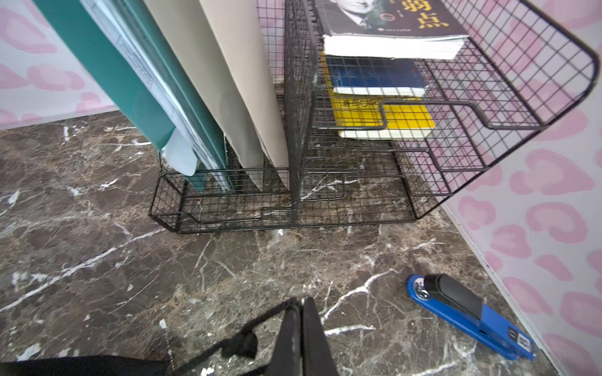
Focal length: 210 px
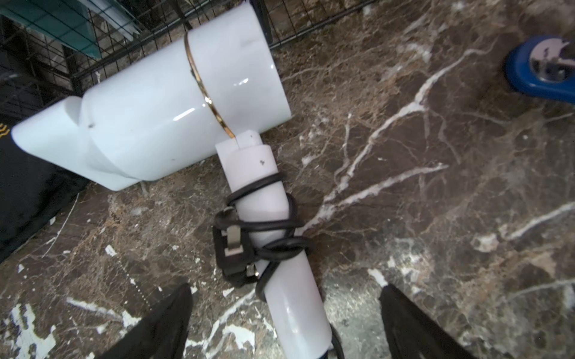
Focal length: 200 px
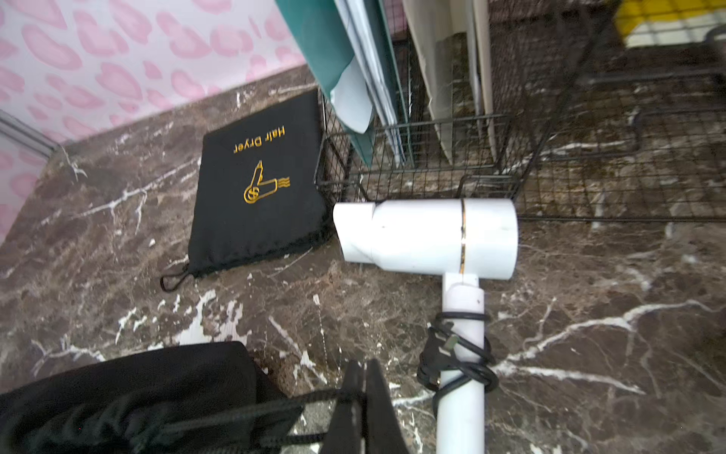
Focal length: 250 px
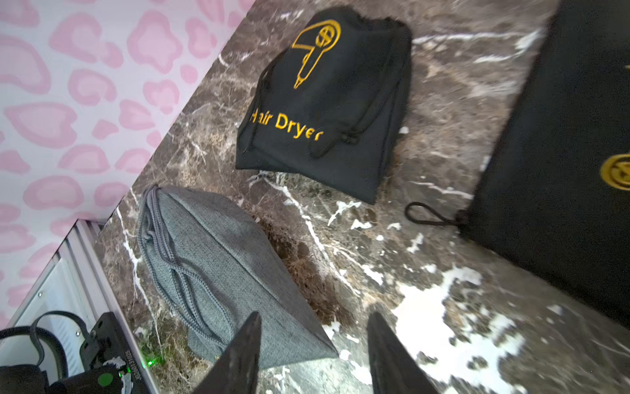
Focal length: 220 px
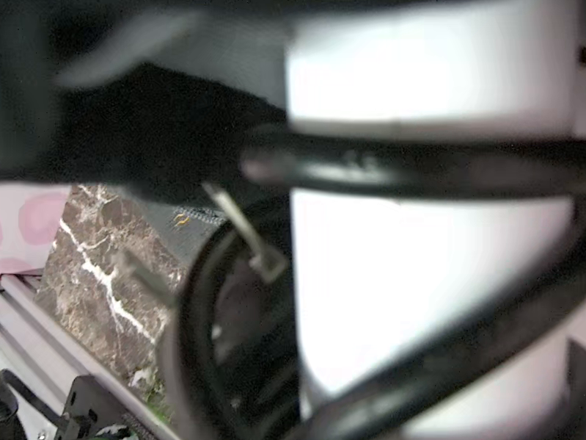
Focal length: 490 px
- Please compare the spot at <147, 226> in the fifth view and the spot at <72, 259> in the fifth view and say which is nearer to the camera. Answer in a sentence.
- Checking the spot at <147, 226> in the fifth view against the spot at <72, 259> in the fifth view, the one with less depth is the spot at <147, 226> in the fifth view.
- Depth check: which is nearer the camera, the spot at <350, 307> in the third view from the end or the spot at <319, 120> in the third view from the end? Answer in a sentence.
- The spot at <350, 307> in the third view from the end and the spot at <319, 120> in the third view from the end differ in depth, and the closer of them is the spot at <350, 307> in the third view from the end.
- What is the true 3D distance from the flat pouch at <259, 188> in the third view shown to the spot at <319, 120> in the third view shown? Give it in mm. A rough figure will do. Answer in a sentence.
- From the flat pouch at <259, 188> in the third view shown to the spot at <319, 120> in the third view shown it is 128 mm.
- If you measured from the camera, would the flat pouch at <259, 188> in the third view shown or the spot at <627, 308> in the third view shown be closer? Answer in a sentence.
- Of the flat pouch at <259, 188> in the third view shown and the spot at <627, 308> in the third view shown, the shallower in depth is the spot at <627, 308> in the third view shown.
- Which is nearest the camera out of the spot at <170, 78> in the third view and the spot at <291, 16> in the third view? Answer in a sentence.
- In the depth comparison of the spot at <170, 78> in the third view and the spot at <291, 16> in the third view, the closer one is the spot at <291, 16> in the third view.
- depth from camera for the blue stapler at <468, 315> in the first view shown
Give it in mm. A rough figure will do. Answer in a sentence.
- Looking through the camera, the blue stapler at <468, 315> in the first view shown is about 262 mm away.
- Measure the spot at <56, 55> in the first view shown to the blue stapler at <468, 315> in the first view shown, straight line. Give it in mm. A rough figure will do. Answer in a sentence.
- The vector from the spot at <56, 55> in the first view shown to the blue stapler at <468, 315> in the first view shown has a length of 746 mm.
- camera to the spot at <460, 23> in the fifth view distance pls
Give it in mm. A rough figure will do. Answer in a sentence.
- The camera sees the spot at <460, 23> in the fifth view at a depth of 43 mm.
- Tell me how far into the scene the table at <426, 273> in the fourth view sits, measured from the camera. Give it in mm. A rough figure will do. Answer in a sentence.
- The camera sees the table at <426, 273> in the fourth view at a depth of 207 mm.
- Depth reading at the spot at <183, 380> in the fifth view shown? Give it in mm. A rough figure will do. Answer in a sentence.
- Looking through the camera, the spot at <183, 380> in the fifth view shown is about 69 mm away.
